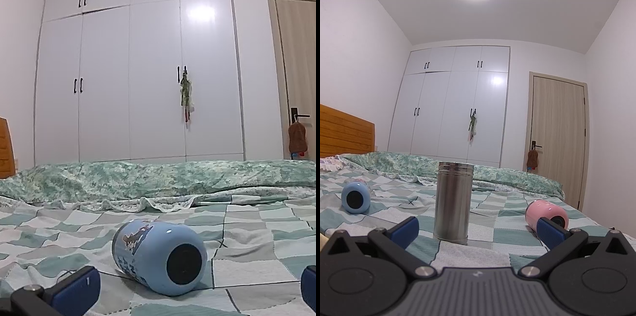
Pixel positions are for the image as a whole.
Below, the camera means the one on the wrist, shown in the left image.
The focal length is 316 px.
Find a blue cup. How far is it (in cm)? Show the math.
Pixel: (159, 256)
Endpoints: (155, 291), (164, 222)
Size in the image = sqrt((164 - 155)^2 + (291 - 222)^2) = 70 px
True size: about 7.9 cm
Distance from the camera = focal length * true size / size in the image = 316 * 7.9 / 70 = 35.7 cm
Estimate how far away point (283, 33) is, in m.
2.325
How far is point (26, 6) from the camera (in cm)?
208.8
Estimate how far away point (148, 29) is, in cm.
235.1
